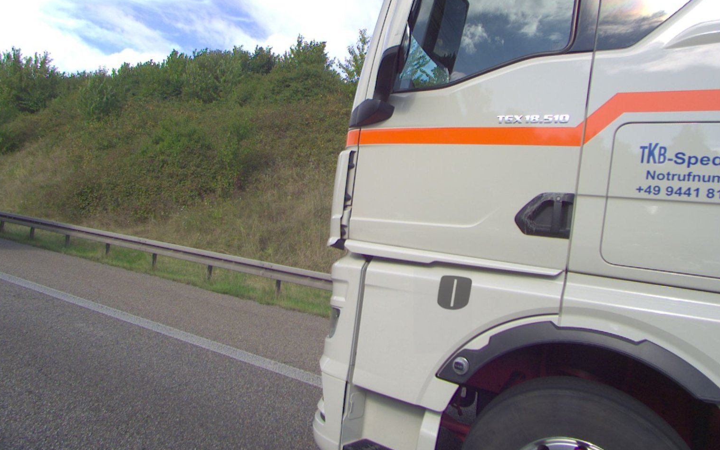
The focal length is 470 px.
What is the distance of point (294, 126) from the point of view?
78.7 ft

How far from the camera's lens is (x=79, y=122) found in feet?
106

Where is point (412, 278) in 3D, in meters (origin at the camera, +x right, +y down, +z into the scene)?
(0.26, 0.26, 2.37)

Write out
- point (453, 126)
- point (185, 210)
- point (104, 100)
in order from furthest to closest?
point (104, 100) → point (185, 210) → point (453, 126)

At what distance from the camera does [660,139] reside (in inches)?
76.7

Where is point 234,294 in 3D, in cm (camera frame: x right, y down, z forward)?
(-267, 141, 977)

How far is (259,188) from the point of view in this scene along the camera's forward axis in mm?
19393

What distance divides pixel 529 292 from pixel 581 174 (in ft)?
1.76

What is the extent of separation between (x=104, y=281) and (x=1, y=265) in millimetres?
2148

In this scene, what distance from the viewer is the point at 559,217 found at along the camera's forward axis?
2.05m

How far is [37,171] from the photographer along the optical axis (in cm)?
2673

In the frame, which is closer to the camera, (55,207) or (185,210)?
(185,210)

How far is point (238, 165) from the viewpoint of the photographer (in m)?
19.6

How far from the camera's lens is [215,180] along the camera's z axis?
19136mm

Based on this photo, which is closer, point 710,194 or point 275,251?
point 710,194

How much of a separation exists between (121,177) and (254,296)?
13123 mm

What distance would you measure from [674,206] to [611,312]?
0.47 metres

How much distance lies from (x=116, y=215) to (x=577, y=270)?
19.0 meters

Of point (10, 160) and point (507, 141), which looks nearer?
point (507, 141)

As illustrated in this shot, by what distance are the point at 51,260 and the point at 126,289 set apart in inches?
151

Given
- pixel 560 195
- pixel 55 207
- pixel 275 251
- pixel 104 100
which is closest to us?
pixel 560 195

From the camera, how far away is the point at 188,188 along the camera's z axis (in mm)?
18898

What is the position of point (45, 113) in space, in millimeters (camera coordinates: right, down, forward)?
(-24620, -8396, 35442)
